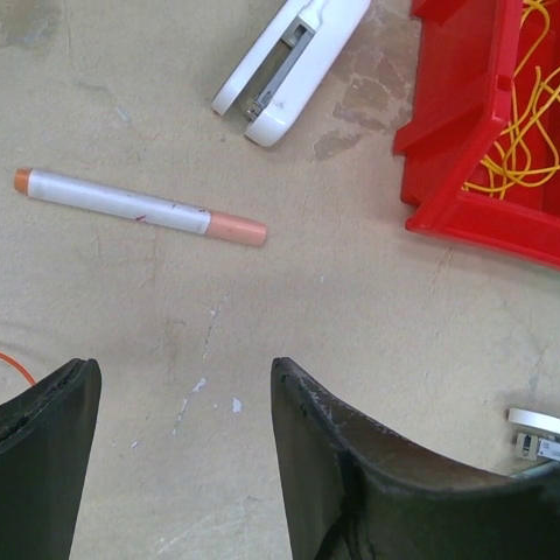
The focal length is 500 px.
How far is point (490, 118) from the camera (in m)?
0.214
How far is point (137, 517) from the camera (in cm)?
23.5
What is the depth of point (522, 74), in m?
0.311
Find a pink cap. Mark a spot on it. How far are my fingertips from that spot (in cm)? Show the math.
Where the fingertips would meet: pixel (183, 369), depth ≈ 14.8 cm
Pink cap: pixel (231, 228), depth ≈ 25.0 cm
Ahead = object depth - fingertip depth = 25.0 - 14.8 = 10.2 cm
Right of the fingertips ≈ 1.9 cm
Down from the fingertips ≈ -5.3 cm
Distance = sqrt(ahead^2 + right^2 + down^2) = sqrt(10.2^2 + 1.9^2 + (-5.3)^2) = 11.7 cm
